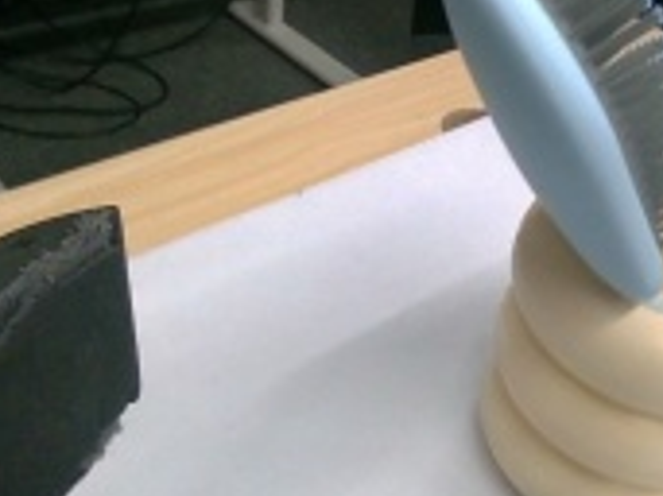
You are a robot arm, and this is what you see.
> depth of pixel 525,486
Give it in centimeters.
28 cm
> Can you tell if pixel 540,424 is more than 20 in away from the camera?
no
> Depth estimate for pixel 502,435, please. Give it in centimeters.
29 cm
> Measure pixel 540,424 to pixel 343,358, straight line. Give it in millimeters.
98 mm
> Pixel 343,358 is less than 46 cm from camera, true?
yes
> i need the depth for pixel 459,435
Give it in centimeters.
31 cm
